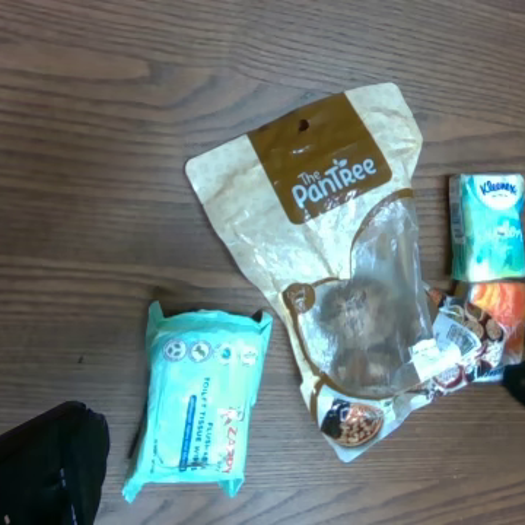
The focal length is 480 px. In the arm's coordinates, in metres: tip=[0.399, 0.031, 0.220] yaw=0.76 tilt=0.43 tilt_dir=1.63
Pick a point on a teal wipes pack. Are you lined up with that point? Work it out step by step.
Teal wipes pack: pixel (207, 344)
Spot straight below the gripper: (224, 270)
Gap right in the picture ≈ -0.012 m
Gap up in the picture ≈ -0.043 m
Picture right, in the arm's axes = (cos(yaw), sin(yaw)) = (cos(0.76), sin(0.76)) = (0.725, 0.689)
Picture up, in the arm's axes = (-sin(yaw), cos(yaw)) = (-0.689, 0.725)
Move = gap right · picture right + gap up · picture up = -0.012 · (0.725, 0.689) + (-0.043) · (-0.689, 0.725) = (0.021, -0.039) m
Goal = tip + move = (0.399, 0.031) + (0.021, -0.039) = (0.420, -0.008) m
Distance to move = √(0.021² + (-0.039)²) = 0.044 m
Lined up (within 0.02 m)? 0.044 ≥ 0.02, so no
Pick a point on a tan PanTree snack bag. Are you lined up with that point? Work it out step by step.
Tan PanTree snack bag: pixel (301, 187)
Spot straight below the gripper: (224, 270)
Gap right in the picture ≈ 0.044 m
Gap up in the picture ≈ 0.053 m
Picture right, in the arm's axes = (cos(yaw), sin(yaw)) = (cos(0.76), sin(0.76)) = (0.725, 0.689)
Picture up, in the arm's axes = (-sin(yaw), cos(yaw)) = (-0.689, 0.725)
Move = gap right · picture right + gap up · picture up = 0.044 · (0.725, 0.689) + 0.053 · (-0.689, 0.725) = (-0.005, 0.069) m
Goal = tip + move = (0.399, 0.031) + (-0.005, 0.069) = (0.394, 0.100) m
Distance to move = √((-0.005)² + 0.069²) = 0.069 m
Lined up (within 0.02 m)? 0.069 ≥ 0.02, so no
